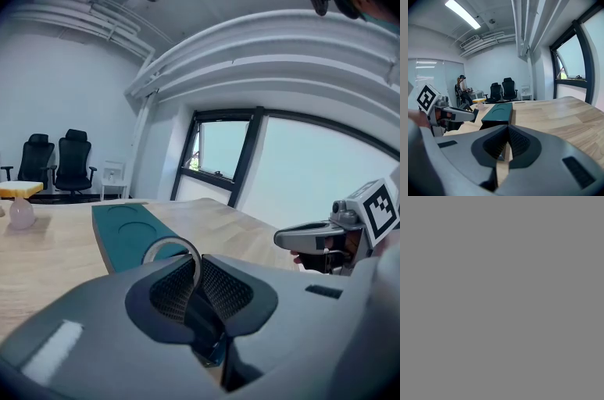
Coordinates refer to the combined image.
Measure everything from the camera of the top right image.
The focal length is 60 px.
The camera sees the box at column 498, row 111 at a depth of 0.36 m.
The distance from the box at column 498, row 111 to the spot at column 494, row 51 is 2.90 m.
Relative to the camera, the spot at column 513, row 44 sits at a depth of 1.96 m.
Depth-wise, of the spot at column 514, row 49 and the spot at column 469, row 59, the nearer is the spot at column 514, row 49.
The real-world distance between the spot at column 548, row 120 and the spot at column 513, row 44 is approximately 2.97 m.
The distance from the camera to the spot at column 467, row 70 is 2.63 m.
